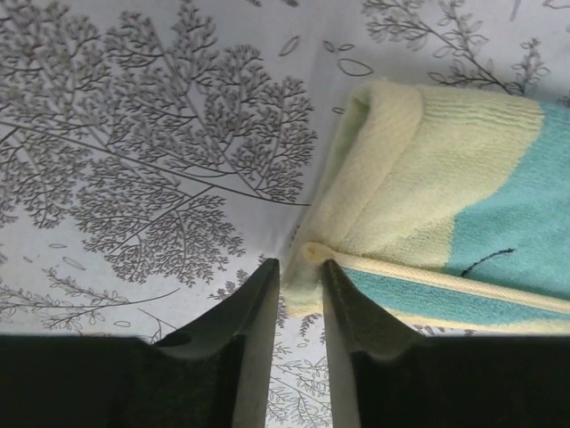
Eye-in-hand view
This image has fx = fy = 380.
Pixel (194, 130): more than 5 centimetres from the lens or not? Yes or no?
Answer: yes
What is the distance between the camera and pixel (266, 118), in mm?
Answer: About 125 millimetres from the camera.
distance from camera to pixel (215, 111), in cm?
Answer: Pixel (215, 111) sits about 12.3 centimetres away.
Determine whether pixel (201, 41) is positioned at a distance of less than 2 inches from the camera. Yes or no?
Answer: no
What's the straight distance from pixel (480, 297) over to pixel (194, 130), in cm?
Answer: Just about 13.9 centimetres.
